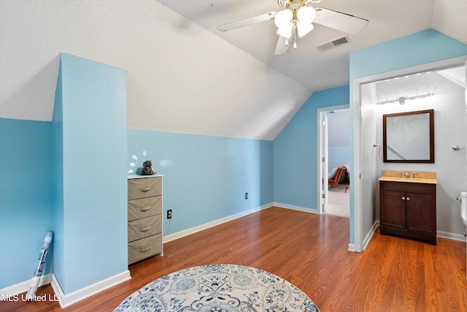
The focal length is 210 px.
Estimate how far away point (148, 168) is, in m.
2.537
